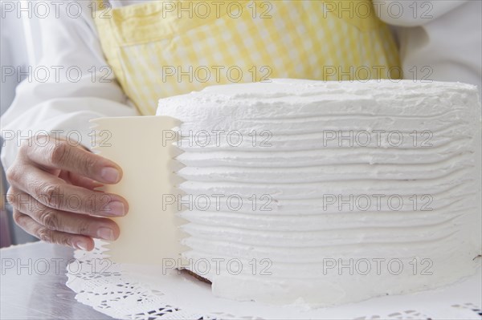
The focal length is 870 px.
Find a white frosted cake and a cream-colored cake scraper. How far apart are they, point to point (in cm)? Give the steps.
White frosted cake: at (328, 188), depth: about 64.4 cm
Cream-colored cake scraper: at (144, 187), depth: about 70.2 cm
Offset across the image: about 14.3 cm
Depth offset = 70.2 - 64.4 = 5.8 cm
Total distance = sqrt(offset across the image^2 + depth offset^2) = sqrt(14.3^2 + 5.8^2) = 15.4 cm
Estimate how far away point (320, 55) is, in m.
0.855
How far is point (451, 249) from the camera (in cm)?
68.0
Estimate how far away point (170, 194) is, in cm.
69.5
